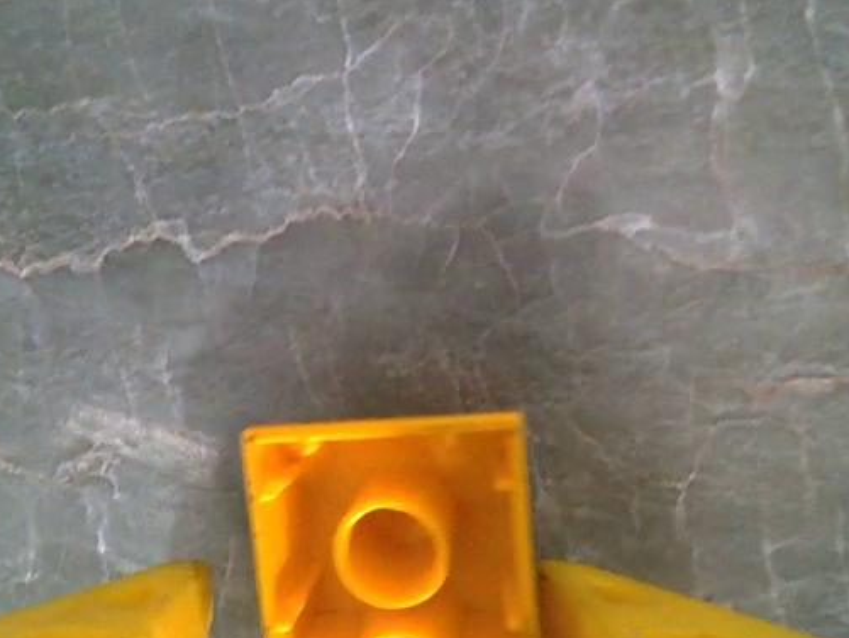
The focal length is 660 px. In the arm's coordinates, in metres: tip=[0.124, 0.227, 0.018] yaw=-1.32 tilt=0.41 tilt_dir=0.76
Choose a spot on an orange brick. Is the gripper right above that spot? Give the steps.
Orange brick: at (388, 596)
Where the gripper would land: (373, 593)
Gap right in the picture ≈ 0.004 m
Gap up in the picture ≈ 0.005 m
Picture right, in the arm's axes = (cos(yaw), sin(yaw)) = (cos(-1.32), sin(-1.32)) = (0.248, -0.969)
Picture up, in the arm's axes = (-sin(yaw), cos(yaw)) = (0.969, 0.248)
Move = gap right × picture right + gap up × picture up = 0.004 × (0.248, -0.969) + 0.005 × (0.969, 0.248) = (0.006, -0.003) m
Target = tip + move = (0.124, 0.227) + (0.006, -0.003) = (0.130, 0.224) m
Distance to move = √(0.006² + (-0.003)²) = 0.007 m
Lined up (within 0.02 m)? 0.007 < 0.02, so yes
